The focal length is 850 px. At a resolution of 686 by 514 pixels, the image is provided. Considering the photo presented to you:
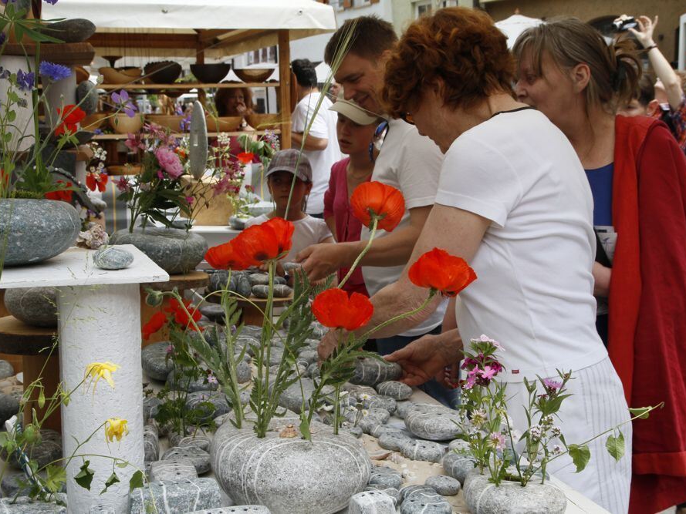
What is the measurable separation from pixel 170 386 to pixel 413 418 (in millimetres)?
499

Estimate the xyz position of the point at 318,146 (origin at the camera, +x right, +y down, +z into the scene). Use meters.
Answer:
(-0.15, -0.65, 5.03)

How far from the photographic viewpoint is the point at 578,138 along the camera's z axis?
2051 mm

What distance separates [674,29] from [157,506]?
37.9ft

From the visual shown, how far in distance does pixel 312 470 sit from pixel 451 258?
36 cm

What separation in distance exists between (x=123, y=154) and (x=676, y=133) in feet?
14.9

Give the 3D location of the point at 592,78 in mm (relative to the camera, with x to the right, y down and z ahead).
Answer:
(580, -417, 1999)

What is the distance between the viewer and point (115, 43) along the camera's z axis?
7.20 m

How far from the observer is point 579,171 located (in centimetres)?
162

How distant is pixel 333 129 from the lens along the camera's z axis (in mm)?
5437

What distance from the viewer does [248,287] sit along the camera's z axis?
2.88m

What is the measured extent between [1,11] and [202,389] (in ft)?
3.97

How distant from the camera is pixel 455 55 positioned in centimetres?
164

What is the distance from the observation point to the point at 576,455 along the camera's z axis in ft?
4.03

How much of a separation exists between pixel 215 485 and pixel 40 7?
1.68m

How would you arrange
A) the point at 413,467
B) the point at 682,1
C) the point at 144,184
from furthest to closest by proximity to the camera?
the point at 682,1 → the point at 144,184 → the point at 413,467

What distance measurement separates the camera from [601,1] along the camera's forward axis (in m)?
12.4

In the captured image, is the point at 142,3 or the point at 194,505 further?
the point at 142,3

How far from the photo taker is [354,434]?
1564mm

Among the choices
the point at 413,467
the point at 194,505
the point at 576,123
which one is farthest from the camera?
the point at 576,123

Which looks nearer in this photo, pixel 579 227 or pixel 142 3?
pixel 579 227

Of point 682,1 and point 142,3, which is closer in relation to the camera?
point 142,3

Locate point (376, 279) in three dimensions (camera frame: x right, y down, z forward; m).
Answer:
(0.10, 0.06, 2.40)
